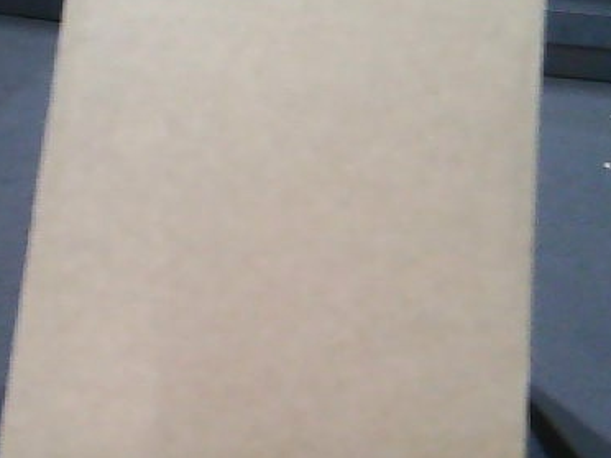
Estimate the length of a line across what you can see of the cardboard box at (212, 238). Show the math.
Real size ≈ 4.9 cm
Endpoints: (31, 229), (531, 254)
Apparent size = √((531 - 31)² + (254 - 229)²) = 501 px
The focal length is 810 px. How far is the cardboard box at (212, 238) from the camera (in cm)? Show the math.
Depth = focal length · real size / apparent size = 810 · 4.9 / 501 = 7.9 cm
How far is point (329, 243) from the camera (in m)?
0.078
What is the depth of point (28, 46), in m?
1.063
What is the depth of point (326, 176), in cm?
7.8
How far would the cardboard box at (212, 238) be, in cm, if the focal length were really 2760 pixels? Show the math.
Depth = focal length · real size / apparent size = 2760 · 4.9 / 501 = 27.0 cm
